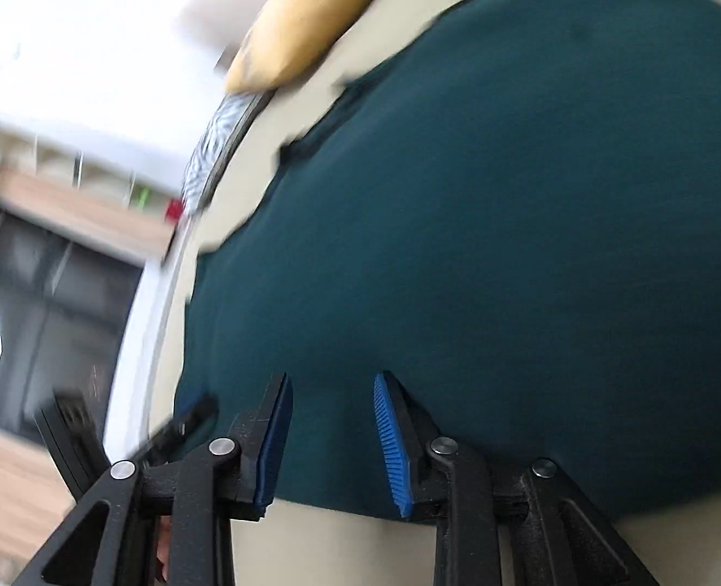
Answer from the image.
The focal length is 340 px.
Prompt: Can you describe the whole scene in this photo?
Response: A dark teal cloth, possibly a garment, is spread over a pale cream surface and fills much of the view. The open black jaws of a gripper reach in from the bottom edge. The background is tilted and blurry, with a yellow object near the top and wood-toned and dark panels on the left.

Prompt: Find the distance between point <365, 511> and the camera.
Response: 11.3 cm

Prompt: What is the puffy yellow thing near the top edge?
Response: It looks like a yellow cushion or pillow, though only part of it is in view.

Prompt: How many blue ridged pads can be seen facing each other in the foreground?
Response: There are two blue pads.

